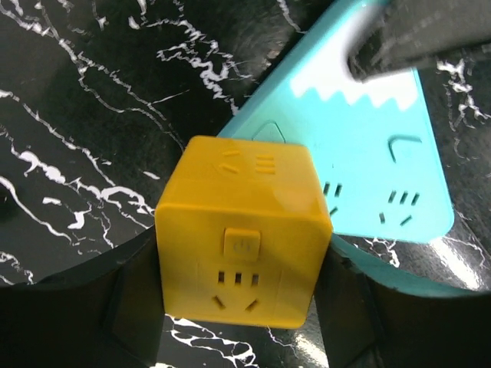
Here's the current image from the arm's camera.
Operator: is the yellow cube plug adapter over 90 mm wide
Robot: No
Operator: How far is the yellow cube plug adapter from where the picture was taken? Measure in millimeters.
Robot: 97 mm
Operator: What's the depth to the teal power strip? Measure in millimeters.
Robot: 148 mm
Operator: Next, the distance between the yellow cube plug adapter near (244, 239) and the teal power strip near (369, 165). Measure in millimeters.
Robot: 85 mm
